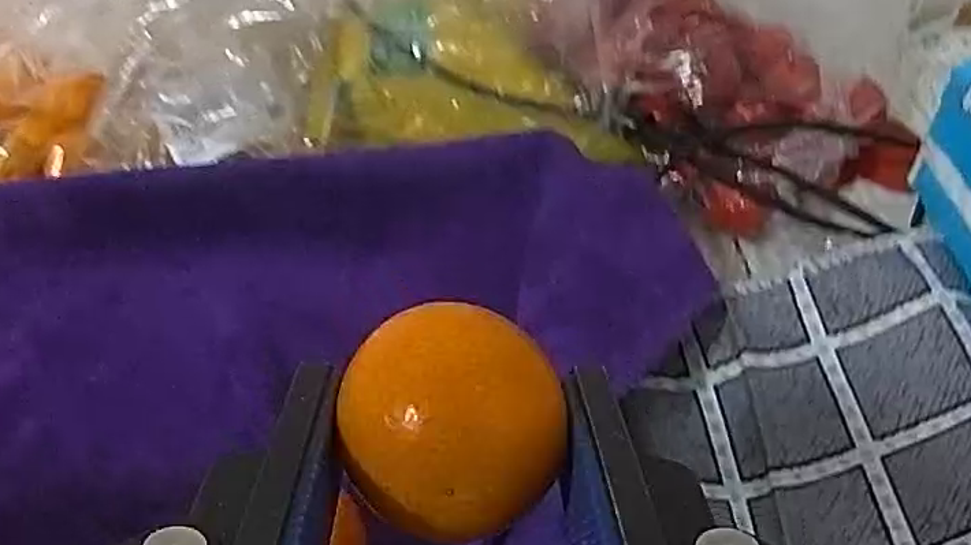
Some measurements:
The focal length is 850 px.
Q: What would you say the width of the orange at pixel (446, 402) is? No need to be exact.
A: 3 cm
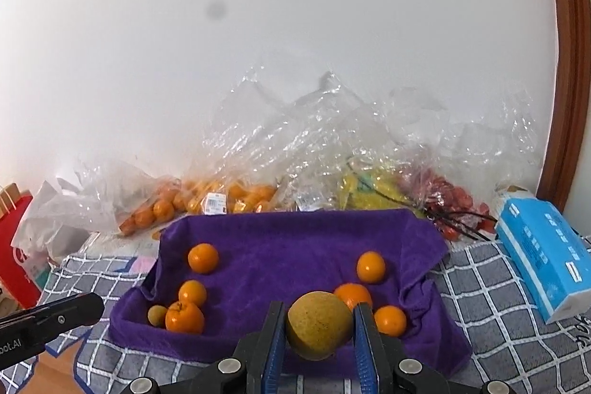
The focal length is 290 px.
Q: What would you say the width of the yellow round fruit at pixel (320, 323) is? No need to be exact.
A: 3 cm
